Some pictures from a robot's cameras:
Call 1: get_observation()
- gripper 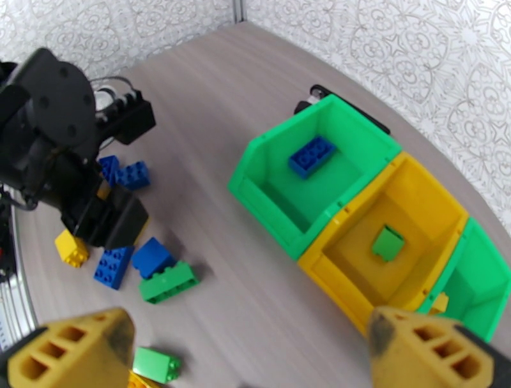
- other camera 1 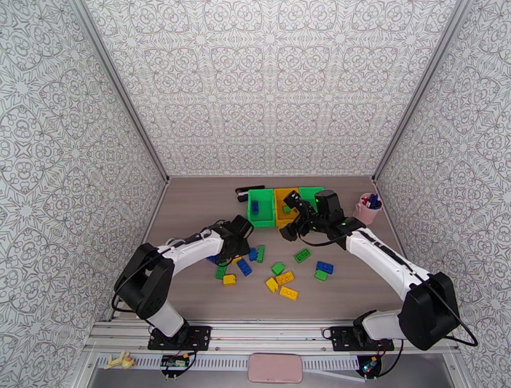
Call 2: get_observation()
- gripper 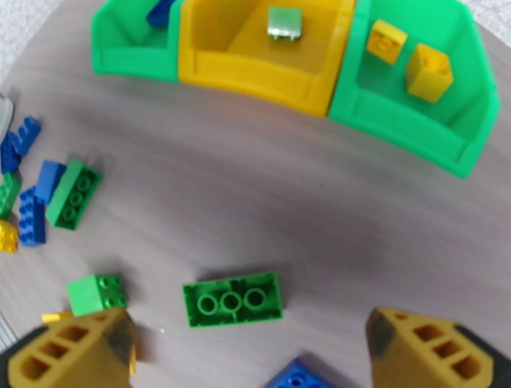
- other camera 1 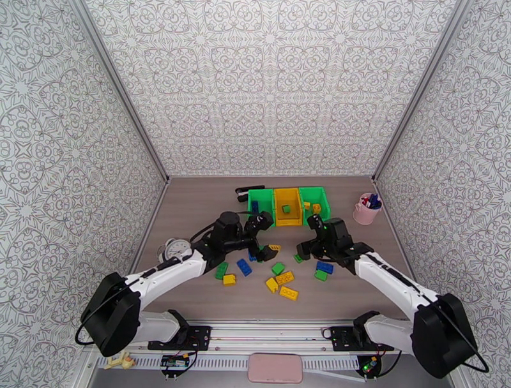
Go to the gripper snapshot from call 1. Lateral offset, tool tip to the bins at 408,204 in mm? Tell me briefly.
It comes to 205 millimetres right.
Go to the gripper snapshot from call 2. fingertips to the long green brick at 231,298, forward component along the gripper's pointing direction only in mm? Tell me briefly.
61 millimetres along the approach axis.
